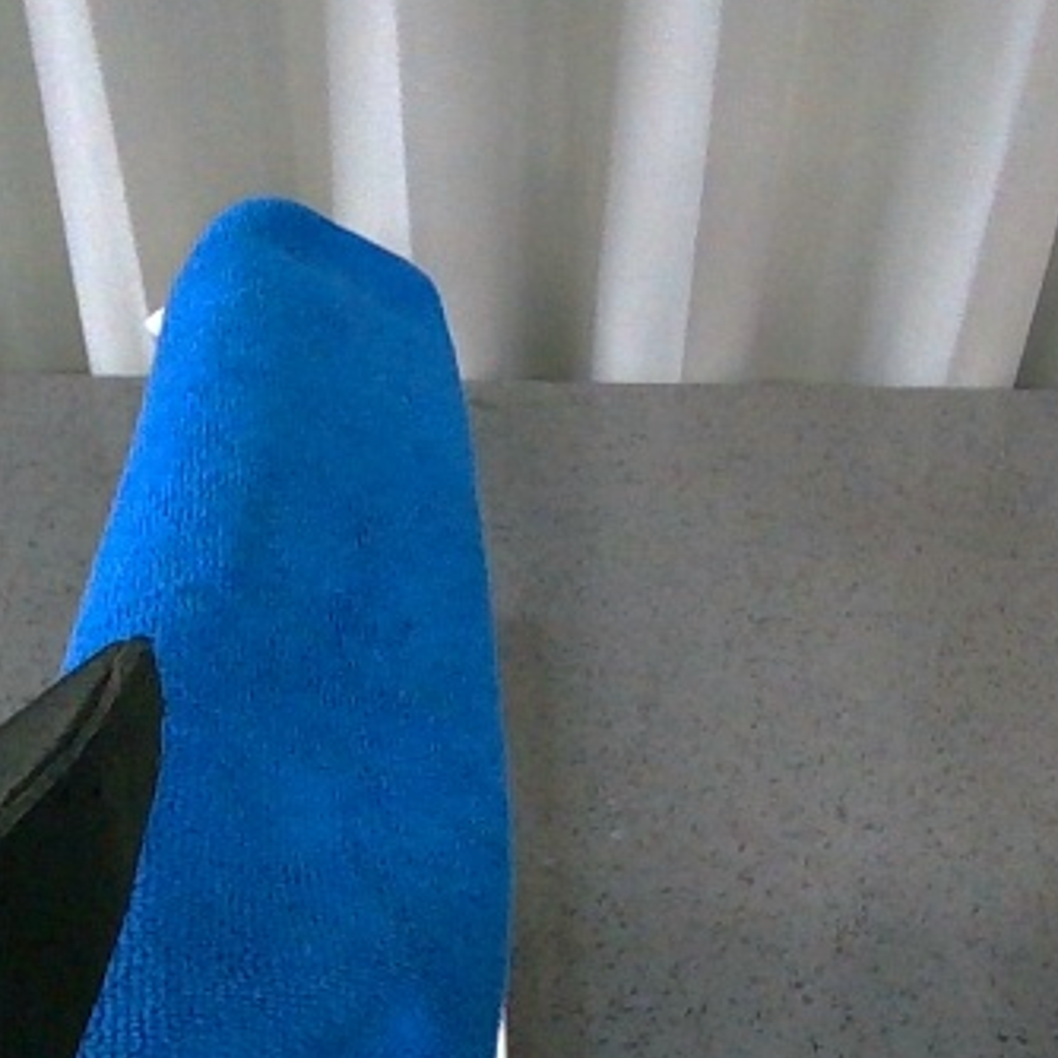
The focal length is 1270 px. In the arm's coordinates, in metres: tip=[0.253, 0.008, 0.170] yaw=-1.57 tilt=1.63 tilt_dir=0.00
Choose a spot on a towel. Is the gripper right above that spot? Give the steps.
Towel: pixel (299, 698)
Where the gripper would land: below the picture
Error right in the picture ~ -0.055 m
Error up in the picture ~ 0.121 m
Picture right, in the arm's axes = (cos(yaw), sin(yaw)) = (cos(-1.57), sin(-1.57)) = (0.001, -1.000)
Picture up, in the arm's axes = (-sin(yaw), cos(yaw)) = (1.000, 0.001)
Move = error right * picture right + error up * picture up = -0.055 * (0.001, -1.000) + 0.121 * (1.000, 0.001) = (0.121, 0.055) m
New position = tip + move = (0.253, 0.008) + (0.121, 0.055) = (0.374, 0.063) m
Distance to move = sqrt(0.121**2 + 0.055**2) = 0.133 m
Lined up (within 0.02 m)? 0.133 >= 0.02, so no
